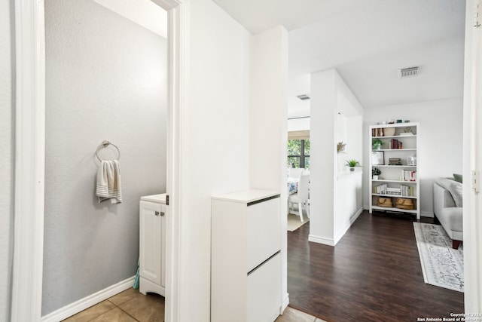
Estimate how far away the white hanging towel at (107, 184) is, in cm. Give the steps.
Endpoints: (110, 160), (111, 203)
Physical span ≈ 37.0 cm
Apparent span = √((111 - 110)² + (203 - 160)²) = 43 px
Focal length ≈ 220 px
Distance = focal length · physical span / apparent span = 220 · 37.0 / 43 = 189.3 cm
